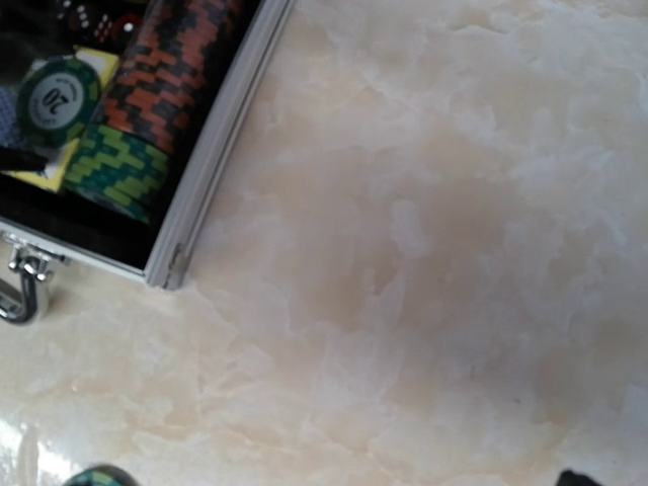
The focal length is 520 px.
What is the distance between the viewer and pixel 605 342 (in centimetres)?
20.3

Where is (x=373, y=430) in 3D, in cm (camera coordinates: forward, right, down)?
(20.1, 2.2, 7.6)

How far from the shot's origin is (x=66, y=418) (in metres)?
0.21

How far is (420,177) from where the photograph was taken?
0.715ft

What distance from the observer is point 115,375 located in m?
0.21

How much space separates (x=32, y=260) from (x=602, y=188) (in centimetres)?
24.5

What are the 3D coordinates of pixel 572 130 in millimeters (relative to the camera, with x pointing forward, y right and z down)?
(219, 116, -52)

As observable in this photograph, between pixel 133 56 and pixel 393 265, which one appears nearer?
pixel 133 56

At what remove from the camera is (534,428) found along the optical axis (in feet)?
0.65

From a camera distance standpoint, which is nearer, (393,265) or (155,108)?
(155,108)

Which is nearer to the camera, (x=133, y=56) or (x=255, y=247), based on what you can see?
(x=133, y=56)

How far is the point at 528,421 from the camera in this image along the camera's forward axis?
199 millimetres

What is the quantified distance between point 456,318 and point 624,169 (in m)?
0.11

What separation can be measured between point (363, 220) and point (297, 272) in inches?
1.40

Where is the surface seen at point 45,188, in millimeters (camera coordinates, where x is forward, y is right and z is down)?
(199, -114, -23)

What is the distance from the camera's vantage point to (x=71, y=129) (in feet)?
0.66

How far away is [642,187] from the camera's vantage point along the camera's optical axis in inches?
8.40

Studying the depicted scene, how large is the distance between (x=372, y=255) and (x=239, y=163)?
70 mm

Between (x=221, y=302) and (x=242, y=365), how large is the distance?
2.7cm

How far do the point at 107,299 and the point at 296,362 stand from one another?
86 mm

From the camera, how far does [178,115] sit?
19.1 centimetres
